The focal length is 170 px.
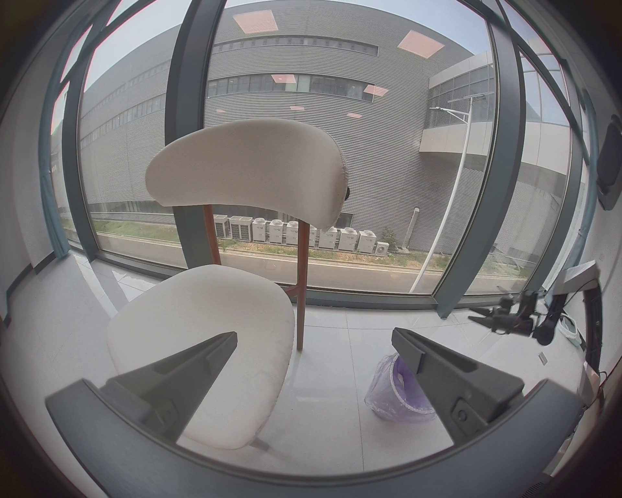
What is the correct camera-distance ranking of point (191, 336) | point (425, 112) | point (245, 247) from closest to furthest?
point (191, 336) → point (425, 112) → point (245, 247)

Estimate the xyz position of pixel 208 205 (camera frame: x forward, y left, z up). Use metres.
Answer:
(0.410, 0.280, 0.123)

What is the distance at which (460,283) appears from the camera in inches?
29.31

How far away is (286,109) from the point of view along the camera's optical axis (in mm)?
545

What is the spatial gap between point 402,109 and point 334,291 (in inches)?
37.12

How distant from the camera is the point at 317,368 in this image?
599 millimetres

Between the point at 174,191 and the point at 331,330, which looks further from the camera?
the point at 331,330

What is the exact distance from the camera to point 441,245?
31.88 inches

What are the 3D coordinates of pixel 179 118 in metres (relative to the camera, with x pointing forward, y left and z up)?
(0.411, 0.479, 0.481)

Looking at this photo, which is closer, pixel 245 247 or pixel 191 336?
pixel 191 336

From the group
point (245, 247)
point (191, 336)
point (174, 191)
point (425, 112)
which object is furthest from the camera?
point (245, 247)

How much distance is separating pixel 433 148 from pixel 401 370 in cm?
89.7

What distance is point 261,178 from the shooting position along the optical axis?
12.21 inches

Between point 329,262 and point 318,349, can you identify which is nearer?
point 318,349

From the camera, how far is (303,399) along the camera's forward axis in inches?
19.19

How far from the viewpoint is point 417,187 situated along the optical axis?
68.1 centimetres

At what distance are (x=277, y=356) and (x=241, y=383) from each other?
72 mm

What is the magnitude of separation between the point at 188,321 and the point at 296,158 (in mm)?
366

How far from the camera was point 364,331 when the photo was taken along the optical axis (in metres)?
0.772

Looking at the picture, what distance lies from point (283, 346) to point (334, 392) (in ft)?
1.518

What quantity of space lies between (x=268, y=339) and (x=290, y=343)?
0.141 feet

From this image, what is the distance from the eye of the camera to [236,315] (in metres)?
0.306

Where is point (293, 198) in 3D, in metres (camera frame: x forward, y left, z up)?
(0.297, 0.030, 0.094)
